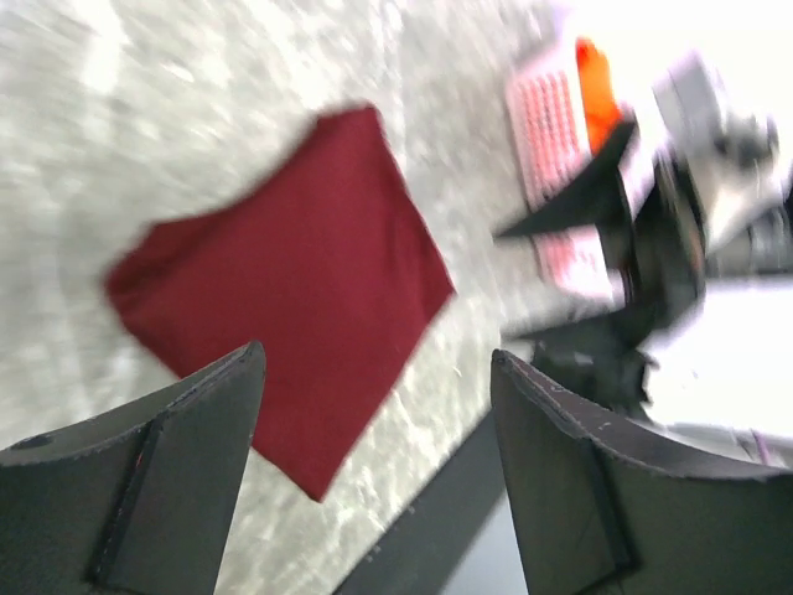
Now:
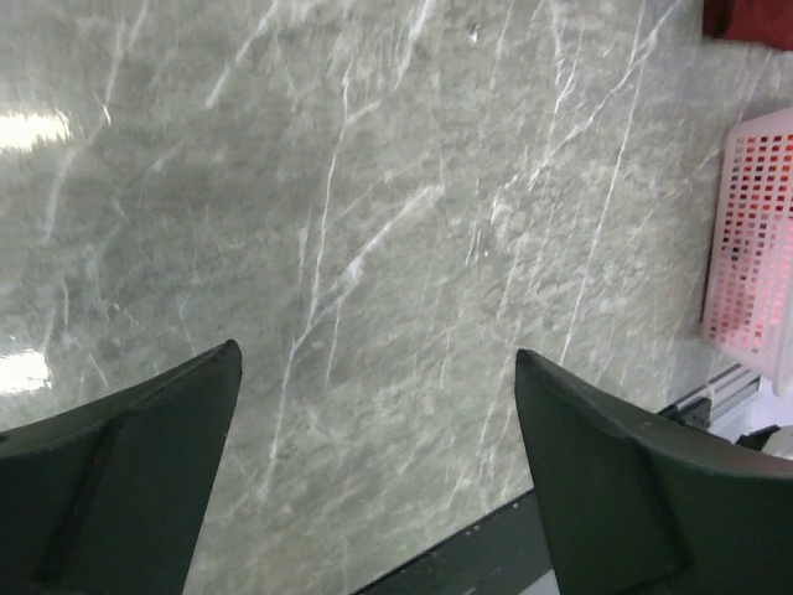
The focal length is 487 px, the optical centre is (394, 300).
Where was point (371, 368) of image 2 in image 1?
hidden
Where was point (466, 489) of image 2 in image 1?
[351, 518]
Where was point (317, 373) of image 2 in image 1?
hidden
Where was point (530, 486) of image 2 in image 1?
[421, 484]
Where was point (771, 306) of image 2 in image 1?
[586, 238]
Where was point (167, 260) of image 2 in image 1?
out of view
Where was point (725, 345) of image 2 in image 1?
[563, 281]
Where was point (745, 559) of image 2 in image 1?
on the gripper
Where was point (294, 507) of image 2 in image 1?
out of view
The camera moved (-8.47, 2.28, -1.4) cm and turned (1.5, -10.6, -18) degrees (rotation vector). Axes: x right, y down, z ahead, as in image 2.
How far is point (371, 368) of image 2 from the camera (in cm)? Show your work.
Same point in image 1: hidden, so can't triangulate
Depth by eye ≈ 35.1 cm
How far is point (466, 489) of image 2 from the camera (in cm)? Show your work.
Same point in image 1: (351, 518)
Lens distortion: small
Without the rotation = (351, 518) rotated by (-1.5, 10.6, 18) degrees = (372, 521)
Disparity in x = 372 − 466 = -94 px
Pixels from centre = 372 − 394 = -22 px
Depth = (focal length × move right − pixels from centre × move ahead) / disparity = (487 × (-8.47) − (-22) × (-1.4)) / (-94) = (-4124.89 − 30.8) / (-94) = -4155.69 / (-94) = 44.2 cm
